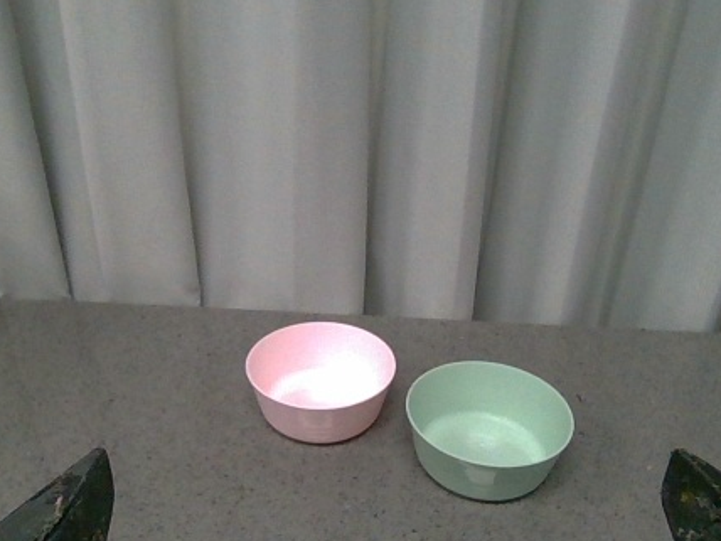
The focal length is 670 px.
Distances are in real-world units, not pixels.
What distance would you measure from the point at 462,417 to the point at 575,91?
11.91 inches

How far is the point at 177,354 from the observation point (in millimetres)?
612

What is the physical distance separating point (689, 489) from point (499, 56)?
541 mm

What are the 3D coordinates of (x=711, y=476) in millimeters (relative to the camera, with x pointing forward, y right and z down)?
(91, 47, 28)

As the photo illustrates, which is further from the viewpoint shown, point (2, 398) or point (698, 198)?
point (698, 198)

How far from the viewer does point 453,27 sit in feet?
1.856

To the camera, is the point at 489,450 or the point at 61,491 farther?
the point at 489,450

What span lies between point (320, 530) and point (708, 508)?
37.8cm

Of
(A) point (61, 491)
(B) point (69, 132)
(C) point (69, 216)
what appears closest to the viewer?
(A) point (61, 491)

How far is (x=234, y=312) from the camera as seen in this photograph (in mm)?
686

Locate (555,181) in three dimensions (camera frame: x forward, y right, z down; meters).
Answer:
(0.650, 0.182, -0.083)

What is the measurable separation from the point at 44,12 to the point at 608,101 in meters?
0.489

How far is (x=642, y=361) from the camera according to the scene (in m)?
0.632

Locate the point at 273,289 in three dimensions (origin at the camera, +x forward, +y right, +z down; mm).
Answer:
(685, -89, 19)

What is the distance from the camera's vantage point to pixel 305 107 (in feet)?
1.918

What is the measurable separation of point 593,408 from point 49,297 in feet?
1.807

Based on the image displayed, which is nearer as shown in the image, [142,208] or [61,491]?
[61,491]

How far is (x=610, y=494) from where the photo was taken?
0.473m

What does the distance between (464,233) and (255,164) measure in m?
0.206

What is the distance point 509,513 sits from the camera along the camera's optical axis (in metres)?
0.454

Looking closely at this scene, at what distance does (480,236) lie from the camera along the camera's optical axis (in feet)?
2.179

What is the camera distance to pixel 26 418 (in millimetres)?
524

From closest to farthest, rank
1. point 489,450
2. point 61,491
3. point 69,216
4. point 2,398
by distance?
point 61,491 → point 489,450 → point 2,398 → point 69,216
